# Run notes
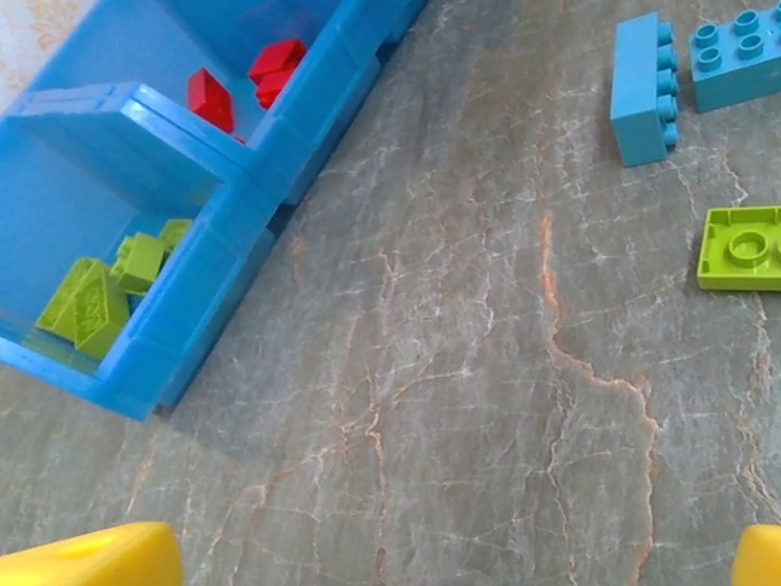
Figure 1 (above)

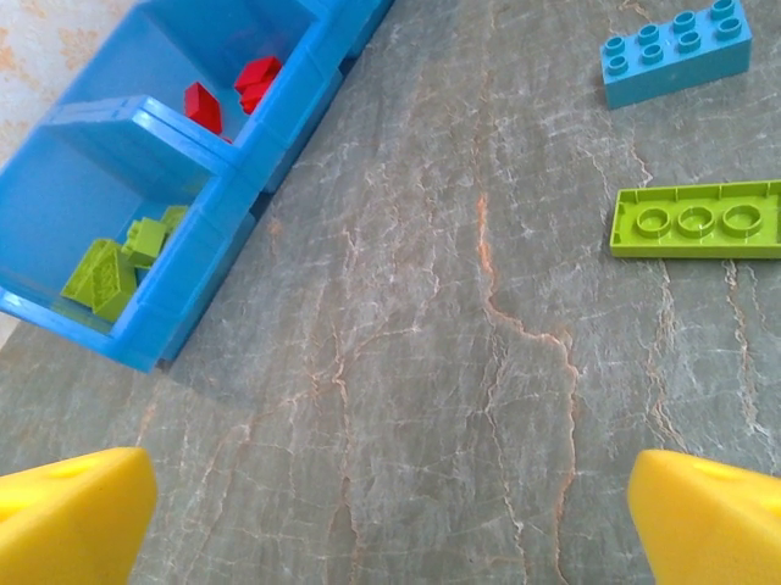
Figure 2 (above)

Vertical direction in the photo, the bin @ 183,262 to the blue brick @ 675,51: up.
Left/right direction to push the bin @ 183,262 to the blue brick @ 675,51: right.
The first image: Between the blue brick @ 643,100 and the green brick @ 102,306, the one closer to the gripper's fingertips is the blue brick.
